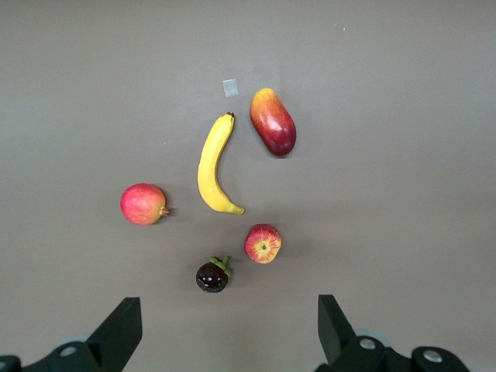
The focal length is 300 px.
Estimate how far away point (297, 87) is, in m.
0.551
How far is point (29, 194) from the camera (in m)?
0.591
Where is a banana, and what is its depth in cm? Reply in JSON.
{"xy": [213, 164], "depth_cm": 54.5}
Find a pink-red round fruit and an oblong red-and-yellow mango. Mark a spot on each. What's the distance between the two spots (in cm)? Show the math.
Pink-red round fruit: pixel (143, 203), depth ~ 52.1 cm
Oblong red-and-yellow mango: pixel (273, 121), depth ~ 50.8 cm
Offset across the image ~ 26.4 cm
Depth offset = 52.1 - 50.8 = 1.3 cm
Distance = sqrt(offset across the image**2 + depth offset**2) = sqrt(26.4**2 + 1.3**2) = 26.4 cm
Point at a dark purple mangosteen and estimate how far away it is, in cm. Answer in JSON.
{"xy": [213, 274], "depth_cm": 55.8}
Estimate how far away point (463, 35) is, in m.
0.530
